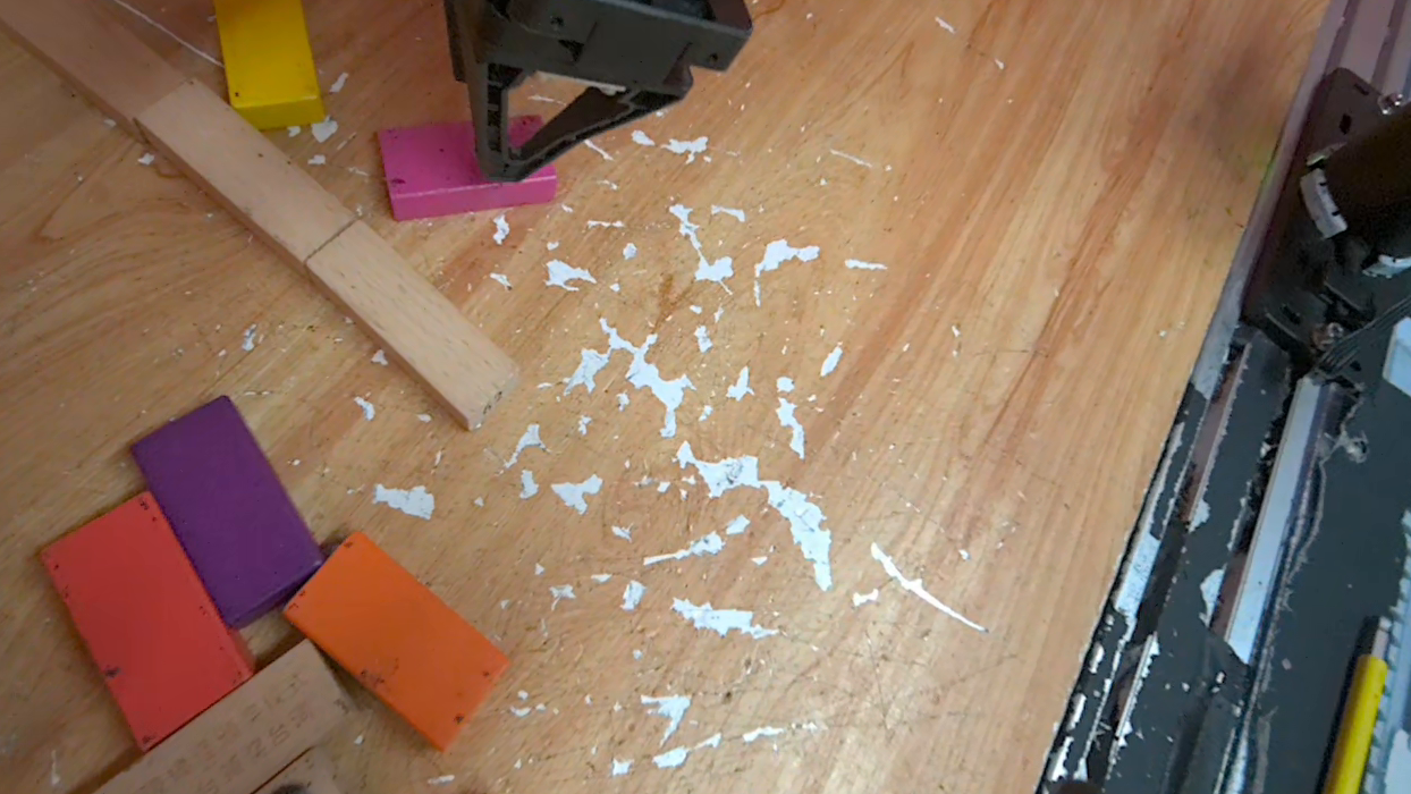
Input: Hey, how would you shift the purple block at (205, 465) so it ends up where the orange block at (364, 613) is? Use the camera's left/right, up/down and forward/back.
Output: 5.0 centimetres right, then 4.0 centimetres down, then 0.5 centimetres back
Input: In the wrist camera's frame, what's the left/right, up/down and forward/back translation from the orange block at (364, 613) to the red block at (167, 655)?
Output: 4.9 centimetres left, then 0.7 centimetres down, then 1.4 centimetres back
